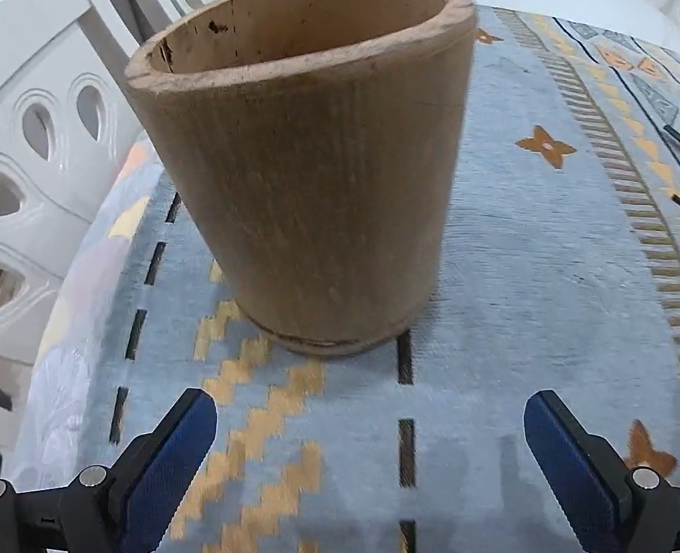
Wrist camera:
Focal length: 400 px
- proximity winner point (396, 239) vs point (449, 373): point (396, 239)
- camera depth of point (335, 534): 12.7 cm
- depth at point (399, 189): 10.0 cm
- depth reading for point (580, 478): 7.0 cm
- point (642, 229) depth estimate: 19.0 cm
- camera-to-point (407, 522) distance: 12.6 cm
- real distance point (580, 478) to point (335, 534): 9.5 cm
